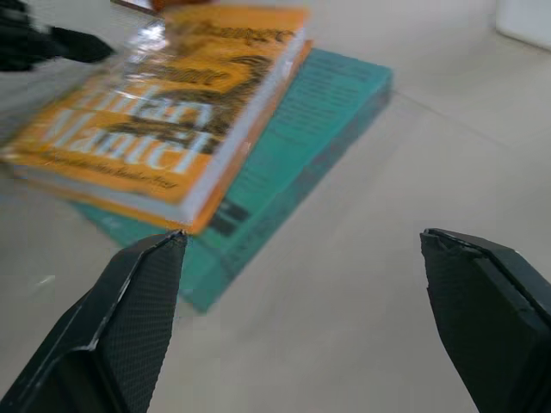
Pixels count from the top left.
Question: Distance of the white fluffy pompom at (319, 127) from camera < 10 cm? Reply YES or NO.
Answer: There isn't a white fluffy pompom in this view.

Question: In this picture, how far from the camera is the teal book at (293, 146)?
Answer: around 22.9 cm

